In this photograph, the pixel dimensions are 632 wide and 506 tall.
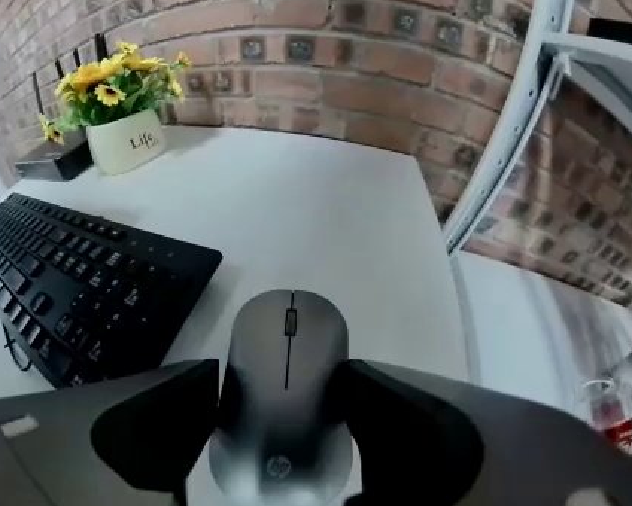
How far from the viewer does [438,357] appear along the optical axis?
0.147m

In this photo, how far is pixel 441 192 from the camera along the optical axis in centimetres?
40.8

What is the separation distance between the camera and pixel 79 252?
119mm

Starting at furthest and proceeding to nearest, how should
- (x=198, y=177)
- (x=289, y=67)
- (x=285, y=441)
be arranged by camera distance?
(x=289, y=67) > (x=198, y=177) > (x=285, y=441)

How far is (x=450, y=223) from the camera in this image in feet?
1.292

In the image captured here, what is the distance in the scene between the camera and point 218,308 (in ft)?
0.487

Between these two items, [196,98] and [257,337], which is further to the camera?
[196,98]

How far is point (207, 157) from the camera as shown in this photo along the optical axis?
0.973ft

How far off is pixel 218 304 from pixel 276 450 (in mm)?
110

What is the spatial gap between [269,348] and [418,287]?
0.146 m

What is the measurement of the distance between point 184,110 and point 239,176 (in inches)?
11.24

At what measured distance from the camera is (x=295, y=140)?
14.18 inches

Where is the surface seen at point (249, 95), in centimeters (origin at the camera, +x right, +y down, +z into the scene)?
(-11.1, -28.5, 34.2)

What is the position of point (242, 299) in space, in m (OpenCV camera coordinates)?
(-0.054, 0.035, 0.156)

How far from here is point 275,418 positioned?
0.228 ft

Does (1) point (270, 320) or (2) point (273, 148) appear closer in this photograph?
(1) point (270, 320)

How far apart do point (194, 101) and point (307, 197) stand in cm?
34.9

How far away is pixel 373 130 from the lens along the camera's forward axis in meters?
0.357

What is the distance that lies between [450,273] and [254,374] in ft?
0.647

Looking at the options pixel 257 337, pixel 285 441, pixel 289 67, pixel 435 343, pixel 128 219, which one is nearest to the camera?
pixel 285 441

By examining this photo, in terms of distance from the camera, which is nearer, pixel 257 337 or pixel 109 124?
pixel 257 337

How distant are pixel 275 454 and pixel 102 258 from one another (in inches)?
6.67

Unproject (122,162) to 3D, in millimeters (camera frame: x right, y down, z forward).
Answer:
(-280, -136, 243)
